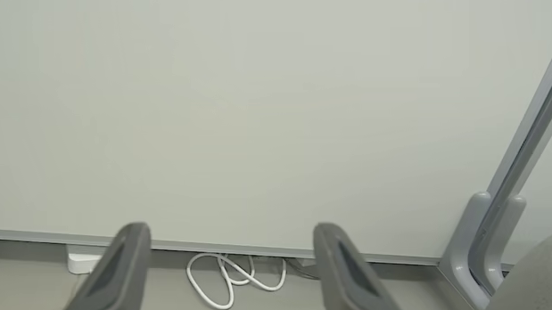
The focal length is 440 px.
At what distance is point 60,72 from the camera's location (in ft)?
2.048

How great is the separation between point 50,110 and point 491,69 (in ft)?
2.292

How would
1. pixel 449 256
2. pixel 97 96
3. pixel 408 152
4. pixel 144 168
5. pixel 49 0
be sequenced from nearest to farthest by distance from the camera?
pixel 49 0
pixel 97 96
pixel 144 168
pixel 408 152
pixel 449 256

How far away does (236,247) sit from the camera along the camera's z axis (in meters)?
0.809

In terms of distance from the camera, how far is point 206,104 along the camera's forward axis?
684 millimetres

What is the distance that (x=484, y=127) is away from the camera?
790 millimetres

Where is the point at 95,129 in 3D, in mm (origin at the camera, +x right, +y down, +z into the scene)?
(-280, -40, 668)

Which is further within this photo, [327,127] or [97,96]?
[327,127]

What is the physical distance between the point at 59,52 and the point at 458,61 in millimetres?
606

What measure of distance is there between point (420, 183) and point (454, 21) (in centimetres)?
28.1

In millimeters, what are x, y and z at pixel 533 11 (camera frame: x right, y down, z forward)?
(395, -220, 714)

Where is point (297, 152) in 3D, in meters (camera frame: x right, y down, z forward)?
(0.036, -0.003, 0.747)

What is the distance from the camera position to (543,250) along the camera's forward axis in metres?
0.608

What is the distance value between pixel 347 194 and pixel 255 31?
332mm

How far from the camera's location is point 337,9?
0.660m

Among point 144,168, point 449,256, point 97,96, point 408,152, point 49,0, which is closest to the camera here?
point 49,0

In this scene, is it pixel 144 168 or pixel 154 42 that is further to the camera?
pixel 144 168

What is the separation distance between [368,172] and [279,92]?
0.224 meters

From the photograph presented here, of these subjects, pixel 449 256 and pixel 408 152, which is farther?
pixel 449 256

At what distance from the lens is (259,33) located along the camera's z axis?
653mm

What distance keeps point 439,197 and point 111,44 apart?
2.070 ft

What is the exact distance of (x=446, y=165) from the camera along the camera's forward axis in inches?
31.96

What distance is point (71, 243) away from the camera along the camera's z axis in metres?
0.745
